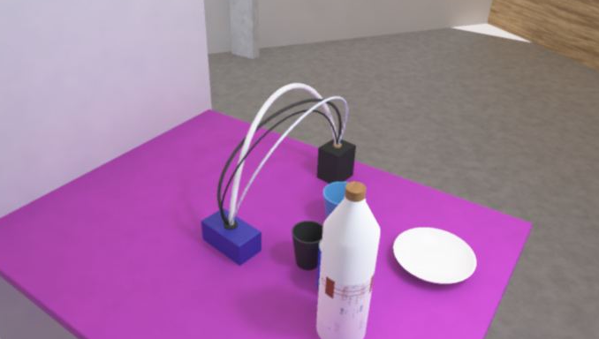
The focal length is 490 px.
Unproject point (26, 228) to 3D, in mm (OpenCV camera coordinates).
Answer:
(-619, 133, 1096)

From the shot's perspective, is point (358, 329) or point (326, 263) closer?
point (326, 263)

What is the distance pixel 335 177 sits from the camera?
125.0 cm

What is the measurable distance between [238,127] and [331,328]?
0.83m

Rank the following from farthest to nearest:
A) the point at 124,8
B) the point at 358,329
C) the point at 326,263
the point at 124,8
the point at 358,329
the point at 326,263

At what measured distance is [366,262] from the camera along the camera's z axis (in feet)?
2.49

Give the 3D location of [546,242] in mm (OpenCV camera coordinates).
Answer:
(1177, 347, 2392)

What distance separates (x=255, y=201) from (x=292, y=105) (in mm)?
275

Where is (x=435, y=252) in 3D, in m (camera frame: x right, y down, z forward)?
(0.292, 0.177, 1.068)

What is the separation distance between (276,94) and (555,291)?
1708 millimetres

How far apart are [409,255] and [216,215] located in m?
0.42

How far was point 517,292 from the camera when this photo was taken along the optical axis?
2.12 meters

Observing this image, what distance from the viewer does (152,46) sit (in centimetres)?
133.4

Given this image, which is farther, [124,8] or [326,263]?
[124,8]

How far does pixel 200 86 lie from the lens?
155.5 centimetres

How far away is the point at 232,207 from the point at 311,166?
38.0 cm

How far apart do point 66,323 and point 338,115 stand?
73.1cm

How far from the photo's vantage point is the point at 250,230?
102.7cm

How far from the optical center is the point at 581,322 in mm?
1994

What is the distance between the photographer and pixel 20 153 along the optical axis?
43.79 inches

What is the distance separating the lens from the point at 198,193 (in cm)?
122.5

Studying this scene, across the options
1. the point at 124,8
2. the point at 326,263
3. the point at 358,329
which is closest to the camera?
the point at 326,263
